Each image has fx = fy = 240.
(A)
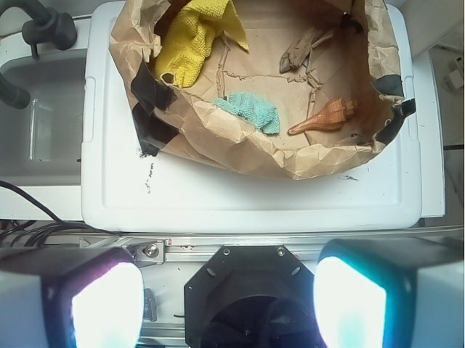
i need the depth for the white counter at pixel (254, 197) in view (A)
about 284 mm
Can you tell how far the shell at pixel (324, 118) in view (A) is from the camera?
about 267 mm
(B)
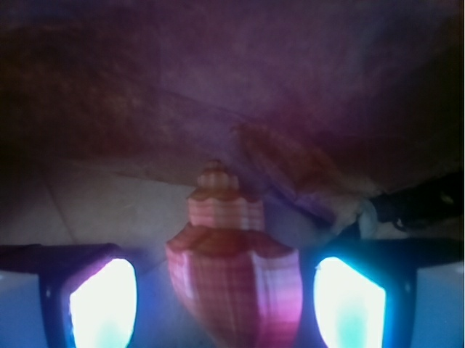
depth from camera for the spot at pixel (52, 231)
about 74 mm
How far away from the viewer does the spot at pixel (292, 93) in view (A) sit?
about 289 mm
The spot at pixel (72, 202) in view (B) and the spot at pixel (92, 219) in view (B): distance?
about 10 mm
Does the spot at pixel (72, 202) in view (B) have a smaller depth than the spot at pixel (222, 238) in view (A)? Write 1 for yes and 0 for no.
1
